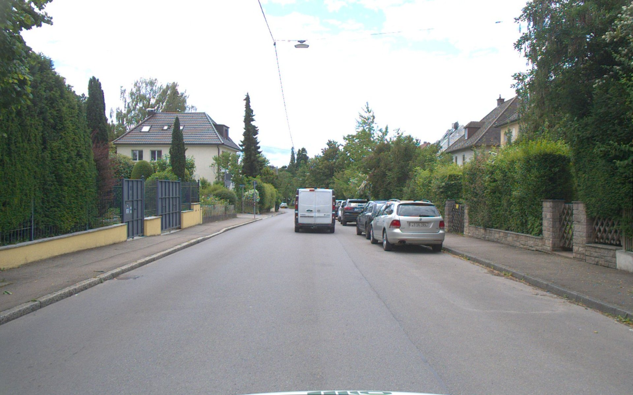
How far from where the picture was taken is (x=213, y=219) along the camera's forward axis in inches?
1289

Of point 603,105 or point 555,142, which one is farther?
point 555,142

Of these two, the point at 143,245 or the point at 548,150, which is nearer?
the point at 548,150

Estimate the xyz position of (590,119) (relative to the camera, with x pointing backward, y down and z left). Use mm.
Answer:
(-10684, -1435, -5398)

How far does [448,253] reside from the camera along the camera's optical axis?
49.7ft

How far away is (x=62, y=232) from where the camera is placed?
1284 centimetres

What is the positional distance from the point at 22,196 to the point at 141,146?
52055 millimetres

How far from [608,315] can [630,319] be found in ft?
1.05

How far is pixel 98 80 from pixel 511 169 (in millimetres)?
12586

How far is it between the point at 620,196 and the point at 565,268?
169 cm

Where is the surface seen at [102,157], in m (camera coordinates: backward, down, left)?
(-15.09, -1.01, 6.22)

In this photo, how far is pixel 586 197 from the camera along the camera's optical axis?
1148 cm

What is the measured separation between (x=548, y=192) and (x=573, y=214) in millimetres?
1281

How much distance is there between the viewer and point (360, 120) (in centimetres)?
5588

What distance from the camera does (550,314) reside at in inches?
283

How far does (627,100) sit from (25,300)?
10.5 meters

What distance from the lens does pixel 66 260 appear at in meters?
11.8

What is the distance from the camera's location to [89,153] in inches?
559

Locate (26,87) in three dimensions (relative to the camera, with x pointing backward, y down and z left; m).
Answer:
(-9.40, -1.80, 5.21)

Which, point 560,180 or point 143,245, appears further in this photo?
point 143,245

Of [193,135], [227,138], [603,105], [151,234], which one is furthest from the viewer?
[227,138]

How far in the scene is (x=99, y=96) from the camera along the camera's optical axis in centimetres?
1606

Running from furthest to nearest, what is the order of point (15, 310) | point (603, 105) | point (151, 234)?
point (151, 234), point (603, 105), point (15, 310)
